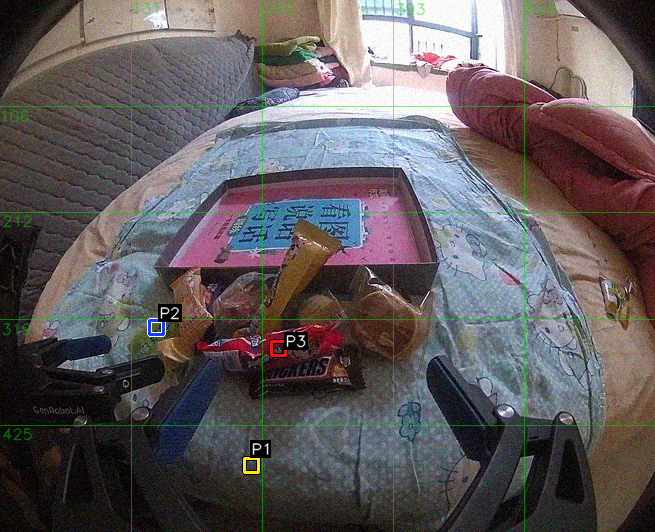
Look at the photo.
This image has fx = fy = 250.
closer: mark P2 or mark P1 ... Mark P1
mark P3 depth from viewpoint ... 6.3 in
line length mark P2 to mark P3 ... 5.2 in
